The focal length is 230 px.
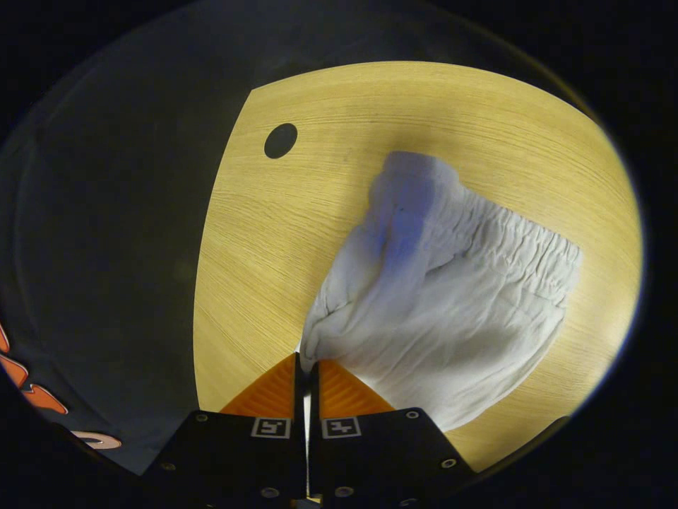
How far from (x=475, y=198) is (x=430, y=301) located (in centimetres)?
9.4

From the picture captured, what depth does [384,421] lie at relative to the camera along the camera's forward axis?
63 mm

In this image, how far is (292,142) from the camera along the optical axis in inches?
9.66

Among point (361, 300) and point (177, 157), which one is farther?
point (177, 157)

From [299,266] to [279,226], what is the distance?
2.36 inches

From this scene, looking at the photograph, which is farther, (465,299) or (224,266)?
(224,266)

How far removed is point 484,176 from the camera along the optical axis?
5.64 inches

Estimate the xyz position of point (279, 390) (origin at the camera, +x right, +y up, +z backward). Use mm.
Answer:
(-27, -78, -92)

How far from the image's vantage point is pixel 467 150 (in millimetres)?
149

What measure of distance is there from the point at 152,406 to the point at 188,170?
59.6 cm

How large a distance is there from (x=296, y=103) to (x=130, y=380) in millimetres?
649

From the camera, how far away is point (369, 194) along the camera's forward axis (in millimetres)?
191

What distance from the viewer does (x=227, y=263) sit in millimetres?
297

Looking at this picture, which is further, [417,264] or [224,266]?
[224,266]

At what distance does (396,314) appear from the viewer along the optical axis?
156 mm

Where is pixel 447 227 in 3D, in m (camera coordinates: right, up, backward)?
(0.081, 0.023, -0.153)

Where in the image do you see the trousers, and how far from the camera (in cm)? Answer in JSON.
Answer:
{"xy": [450, 297], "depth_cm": 14.9}

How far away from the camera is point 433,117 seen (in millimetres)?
162
